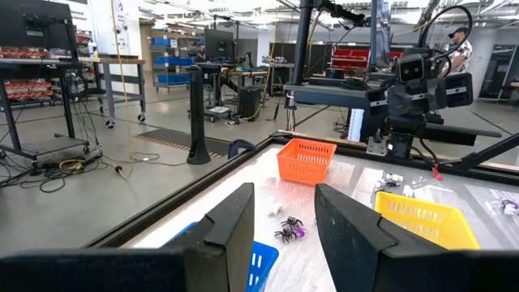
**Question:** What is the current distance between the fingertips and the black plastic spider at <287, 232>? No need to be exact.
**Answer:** 31 cm away.

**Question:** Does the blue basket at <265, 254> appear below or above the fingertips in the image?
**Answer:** The blue basket at <265, 254> appears below the fingertips in the image.

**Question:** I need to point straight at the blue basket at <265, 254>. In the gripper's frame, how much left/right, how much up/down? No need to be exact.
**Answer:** You'd move 1 cm to the left and 14 cm down.

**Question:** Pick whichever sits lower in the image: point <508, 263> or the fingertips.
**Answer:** Point <508, 263> is lower in the image.

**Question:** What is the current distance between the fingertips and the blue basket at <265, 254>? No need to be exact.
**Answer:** 19 cm away.

